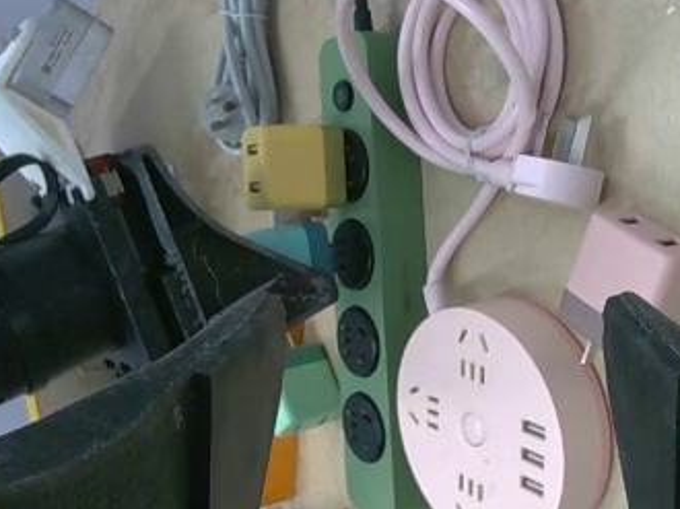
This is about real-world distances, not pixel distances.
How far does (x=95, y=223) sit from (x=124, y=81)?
0.486 m

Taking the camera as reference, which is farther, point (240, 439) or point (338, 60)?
point (338, 60)

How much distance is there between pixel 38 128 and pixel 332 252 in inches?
6.10

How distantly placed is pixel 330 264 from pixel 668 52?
19.4cm

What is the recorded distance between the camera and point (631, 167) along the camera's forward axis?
0.298m

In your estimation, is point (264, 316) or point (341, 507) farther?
point (341, 507)

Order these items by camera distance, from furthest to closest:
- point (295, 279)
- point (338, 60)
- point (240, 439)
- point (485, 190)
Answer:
point (338, 60) → point (295, 279) → point (485, 190) → point (240, 439)

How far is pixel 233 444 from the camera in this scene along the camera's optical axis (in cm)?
11.8

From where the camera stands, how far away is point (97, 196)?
0.322 m

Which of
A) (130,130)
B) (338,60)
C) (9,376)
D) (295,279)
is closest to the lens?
(9,376)

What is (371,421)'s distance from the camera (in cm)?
41.6

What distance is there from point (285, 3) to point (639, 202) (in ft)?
0.959

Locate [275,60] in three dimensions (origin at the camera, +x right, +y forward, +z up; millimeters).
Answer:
(-41, 525, 124)

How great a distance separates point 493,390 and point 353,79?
156mm

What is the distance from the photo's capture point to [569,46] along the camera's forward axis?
0.318 metres

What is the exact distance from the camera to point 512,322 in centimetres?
33.1

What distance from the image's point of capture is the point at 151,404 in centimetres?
9.7

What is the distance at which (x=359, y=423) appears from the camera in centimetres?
42.5

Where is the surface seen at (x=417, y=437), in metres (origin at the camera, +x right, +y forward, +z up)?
(0.037, 0.385, -0.087)

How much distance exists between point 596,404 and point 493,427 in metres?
0.046

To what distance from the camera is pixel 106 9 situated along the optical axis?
0.797m

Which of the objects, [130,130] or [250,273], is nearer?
[250,273]

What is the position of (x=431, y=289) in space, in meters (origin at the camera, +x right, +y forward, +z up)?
(0.044, 0.386, -0.017)
